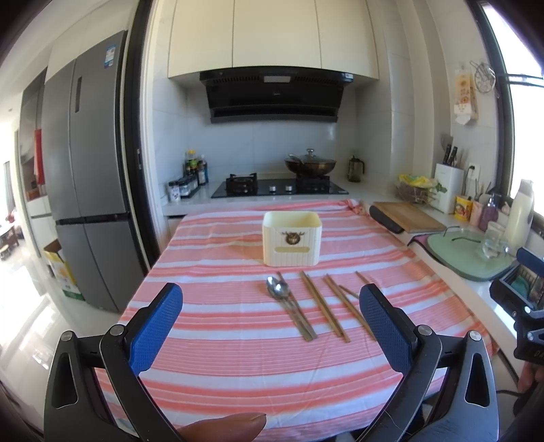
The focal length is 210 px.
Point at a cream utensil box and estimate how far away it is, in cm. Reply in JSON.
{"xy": [291, 235], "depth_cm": 55.1}
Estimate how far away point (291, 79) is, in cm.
102.9
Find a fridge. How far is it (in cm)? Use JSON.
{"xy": [89, 232], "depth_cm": 93.9}
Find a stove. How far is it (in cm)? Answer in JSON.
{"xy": [235, 186], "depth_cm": 119.0}
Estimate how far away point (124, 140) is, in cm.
75.6
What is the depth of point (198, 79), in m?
1.037
